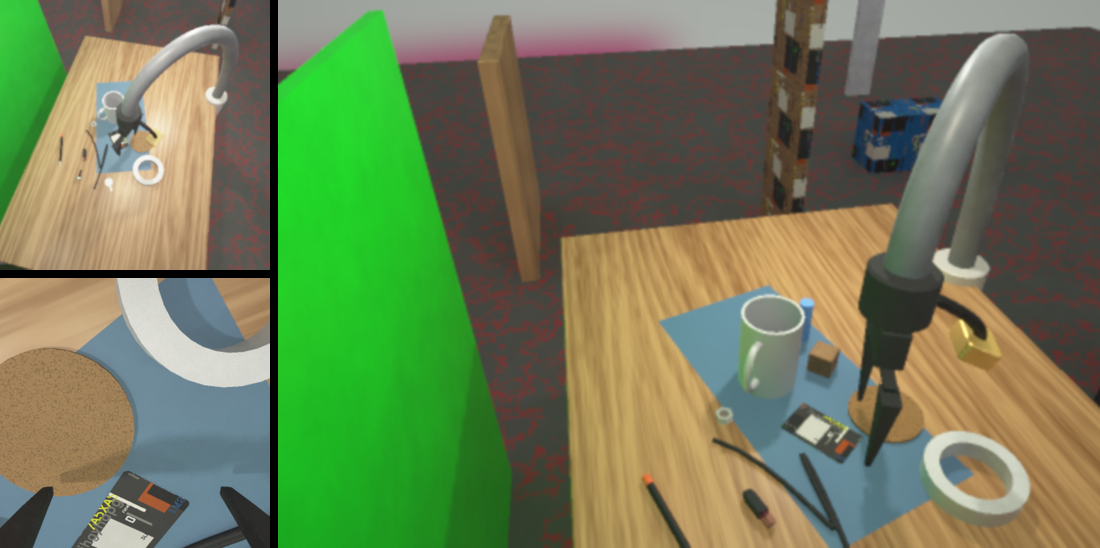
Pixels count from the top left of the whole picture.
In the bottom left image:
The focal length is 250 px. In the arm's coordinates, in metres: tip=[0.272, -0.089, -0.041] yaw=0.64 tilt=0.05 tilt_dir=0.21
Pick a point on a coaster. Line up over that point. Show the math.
Coaster: pixel (53, 421)
Where the gripper would land: (134, 474)
Gap right in the picture ≈ -0.048 m
Gap up in the picture ≈ 0.039 m
Picture right, in the arm's axes = (cos(yaw), sin(yaw)) = (cos(0.64), sin(0.64)) = (0.802, 0.597)
Picture up, in the arm's axes = (-sin(yaw), cos(yaw)) = (-0.597, 0.802)
Move = gap right × picture right + gap up × picture up = -0.048 × (0.802, 0.597) + 0.039 × (-0.597, 0.802) = (-0.062, 0.003) m
Goal = tip + move = (0.272, -0.089) + (-0.062, 0.003) = (0.210, -0.086) m
Distance to move = √((-0.062)² + 0.003²) = 0.062 m
Lined up before the move (within 0.02 m)? 0.062 ≥ 0.02, so no
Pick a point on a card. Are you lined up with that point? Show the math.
Card: pixel (127, 523)
Where the gripper would land: (134, 474)
Gap right in the picture ≈ -0.003 m
Gap up in the picture ≈ -0.040 m
Picture right, in the arm's axes = (cos(yaw), sin(yaw)) = (cos(0.64), sin(0.64)) = (0.802, 0.597)
Picture up, in the arm's axes = (-sin(yaw), cos(yaw)) = (-0.597, 0.802)
Move = gap right × picture right + gap up × picture up = -0.003 × (0.802, 0.597) + (-0.040) × (-0.597, 0.802) = (0.021, -0.034) m
Goal = tip + move = (0.272, -0.089) + (0.021, -0.034) = (0.293, -0.123) m
Distance to move = √(0.021² + (-0.034)²) = 0.040 m
Lined up (within 0.02 m)? 0.040 ≥ 0.02, so no
